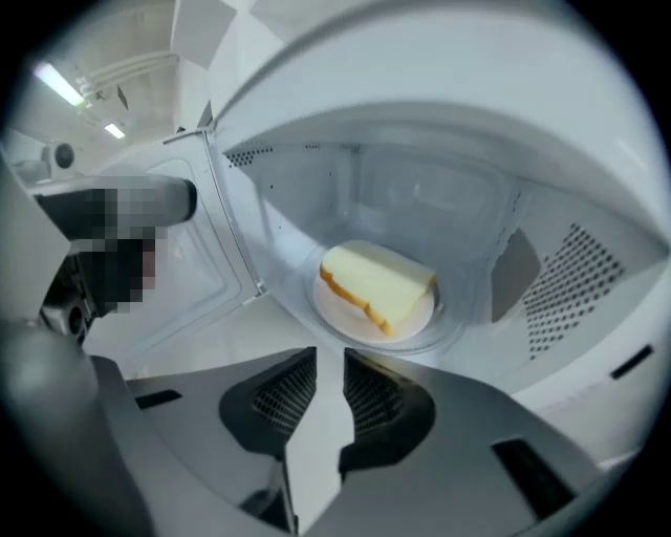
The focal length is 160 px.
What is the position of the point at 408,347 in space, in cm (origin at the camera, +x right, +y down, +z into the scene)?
(8.0, 8.6, 15.3)

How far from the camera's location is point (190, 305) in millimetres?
191

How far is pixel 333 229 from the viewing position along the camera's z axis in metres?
0.337

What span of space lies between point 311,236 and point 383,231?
0.510ft

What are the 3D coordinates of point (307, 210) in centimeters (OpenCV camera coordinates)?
(-4.9, -10.4, 27.0)

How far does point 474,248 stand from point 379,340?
0.238 metres

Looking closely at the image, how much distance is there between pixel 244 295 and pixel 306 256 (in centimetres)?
13.0

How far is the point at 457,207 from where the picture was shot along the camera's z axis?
0.219 metres

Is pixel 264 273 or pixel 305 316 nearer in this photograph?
pixel 305 316

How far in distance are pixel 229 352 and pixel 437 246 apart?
40.0cm

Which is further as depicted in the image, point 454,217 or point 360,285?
point 454,217

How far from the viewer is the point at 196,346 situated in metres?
0.193

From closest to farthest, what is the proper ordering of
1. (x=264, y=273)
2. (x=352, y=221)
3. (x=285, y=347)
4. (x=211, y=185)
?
1. (x=211, y=185)
2. (x=285, y=347)
3. (x=264, y=273)
4. (x=352, y=221)

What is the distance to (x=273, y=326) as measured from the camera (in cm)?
22.9

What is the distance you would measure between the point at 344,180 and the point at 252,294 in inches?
11.13

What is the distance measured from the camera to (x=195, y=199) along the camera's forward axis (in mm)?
133

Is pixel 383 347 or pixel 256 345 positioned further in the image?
pixel 256 345

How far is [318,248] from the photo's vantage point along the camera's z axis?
0.304 meters

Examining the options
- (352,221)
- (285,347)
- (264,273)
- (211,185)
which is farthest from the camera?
(352,221)

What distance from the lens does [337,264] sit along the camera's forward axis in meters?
0.204

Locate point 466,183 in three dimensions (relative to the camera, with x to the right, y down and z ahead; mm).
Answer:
(207, -135, 190)

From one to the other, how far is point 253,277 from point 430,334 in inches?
10.62

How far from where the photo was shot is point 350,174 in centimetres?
29.8
